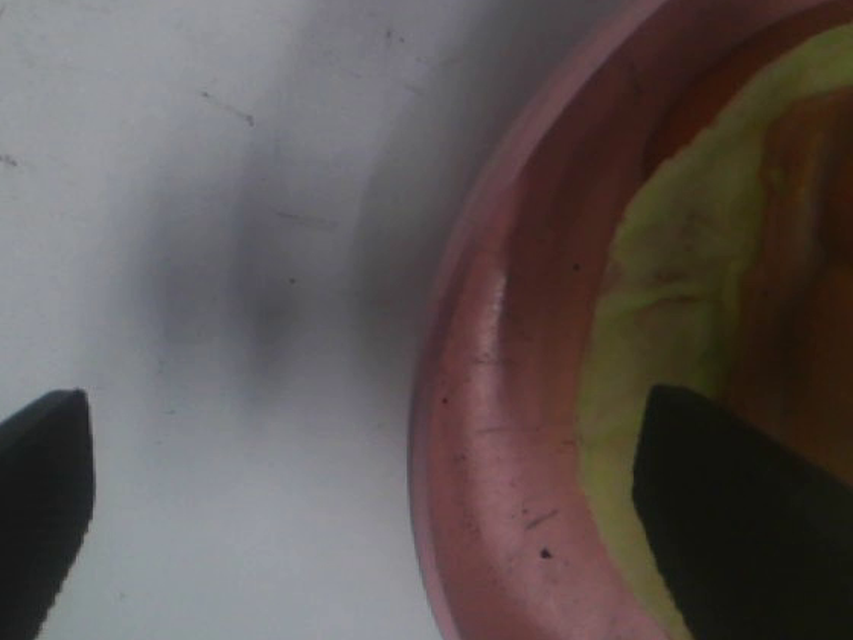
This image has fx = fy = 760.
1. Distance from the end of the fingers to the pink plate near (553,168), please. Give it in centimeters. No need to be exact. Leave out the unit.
6
